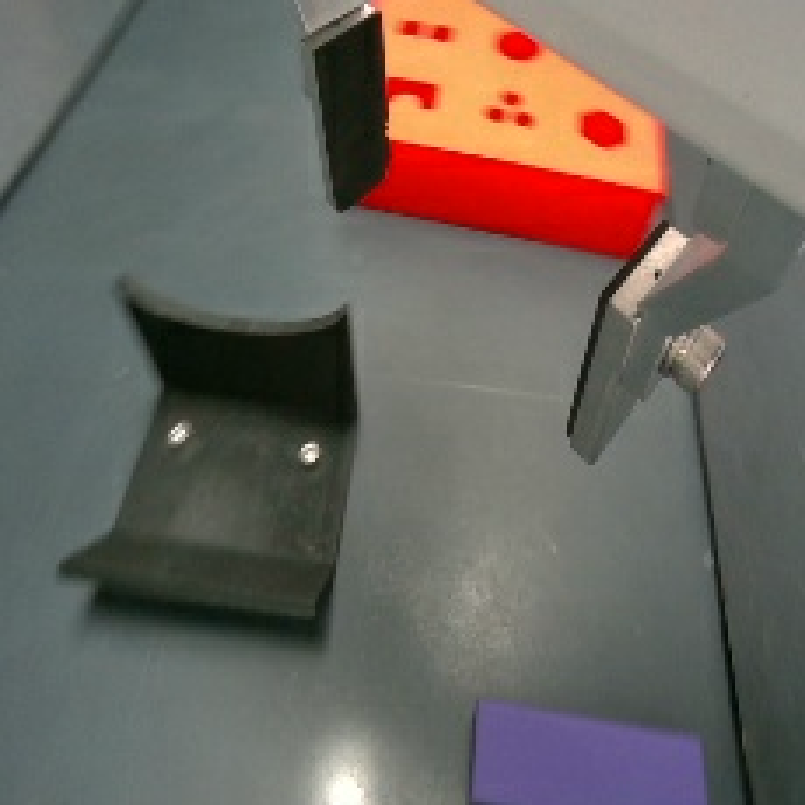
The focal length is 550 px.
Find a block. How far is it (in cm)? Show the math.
Position in the image: (614, 778)
Edge pixels: (473, 753), (703, 795)
Size in pixels = √((703 − 473)² + (795 − 753)²) = 234 px
True size ≈ 10.0 cm
Depth = focal length × true size / size in pixels = 550 × 10.0 / 234 = 23.5 cm
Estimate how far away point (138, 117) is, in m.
0.453
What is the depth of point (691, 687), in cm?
27.0
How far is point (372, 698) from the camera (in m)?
0.263
